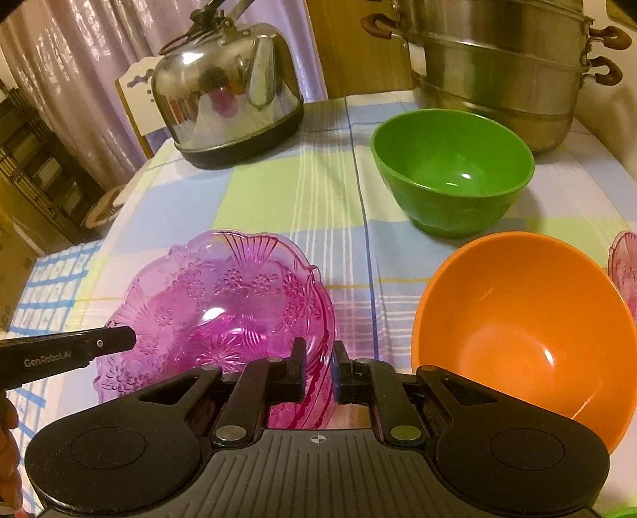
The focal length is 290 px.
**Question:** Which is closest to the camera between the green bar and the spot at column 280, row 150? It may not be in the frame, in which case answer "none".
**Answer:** none

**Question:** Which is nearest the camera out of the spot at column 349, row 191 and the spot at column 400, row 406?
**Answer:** the spot at column 400, row 406

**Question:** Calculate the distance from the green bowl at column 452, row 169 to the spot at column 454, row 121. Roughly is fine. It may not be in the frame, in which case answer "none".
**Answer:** 0.05 m

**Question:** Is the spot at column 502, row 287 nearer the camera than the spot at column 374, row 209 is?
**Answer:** yes

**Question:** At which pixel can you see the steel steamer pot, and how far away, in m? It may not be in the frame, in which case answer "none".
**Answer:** column 502, row 68, 0.21 m

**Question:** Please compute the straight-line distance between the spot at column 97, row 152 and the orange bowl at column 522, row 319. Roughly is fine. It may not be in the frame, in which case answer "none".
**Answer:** 2.19 m

